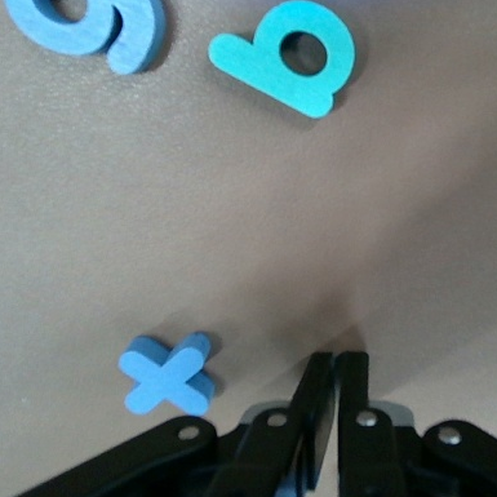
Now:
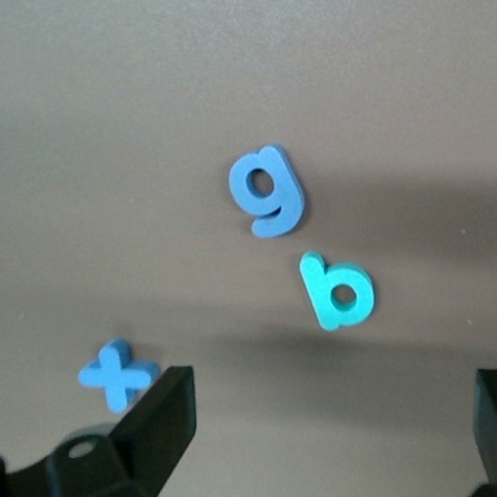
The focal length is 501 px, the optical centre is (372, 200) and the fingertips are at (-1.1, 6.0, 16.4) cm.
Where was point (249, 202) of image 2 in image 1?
[73, 36]
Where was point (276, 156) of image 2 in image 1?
out of view
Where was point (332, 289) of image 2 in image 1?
[281, 55]
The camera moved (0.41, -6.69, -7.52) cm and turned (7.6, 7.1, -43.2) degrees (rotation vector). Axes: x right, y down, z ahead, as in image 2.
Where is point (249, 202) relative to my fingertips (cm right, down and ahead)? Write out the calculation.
In image 1: (73, 36)
Lens distortion: small
With the camera's turn undone = (73, 36) rotated by (-7.6, -7.1, 43.2) degrees = (186, -87)
Disparity in y = -87 - 202 = -289 px
Pixels from centre = -87 - 200 = -287 px
Depth = (focal length * move down - pixels from centre * move ahead) / disparity = (501 * (-6.69) - (-287) * (-7.52)) / (-289) = (-3351.69 - 2158.24) / (-289) = -5509.93 / (-289) = 19.1 cm
Right of the camera = (x - centre x) * depth / focal length = (249 - 372) * 19.1 / 501 = -4.7 cm
Down from the camera = (y - centre y) * depth / focal length = (202 - 200) * 19.1 / 501 = 0.1 cm
From the fingertips = (right, down, depth) - fingertips = (-4.7, 0.1, 19.1) - (-1.1, 6.0, 16.4) = (-3.6, -5.9, 2.7) cm
Would the fingertips close on that exact spot? no
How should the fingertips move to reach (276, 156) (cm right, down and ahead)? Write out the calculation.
In image 1: out of view, so can't triangulate
Depth ≈ 18.6 cm
Right of the camera = (x - centre x) * depth / focal length = (276 - 372) * 18.6 / 501 = -3.6 cm
Down from the camera = (y - centre y) * depth / focal length = (156 - 200) * 18.6 / 501 = -1.6 cm
From the fingertips = (right, down, depth) - fingertips = (-3.6, -1.6, 18.6) - (-1.1, 6.0, 16.4) = (-2.5, -7.6, 2.2) cm
Would the fingertips close on that exact spot? no
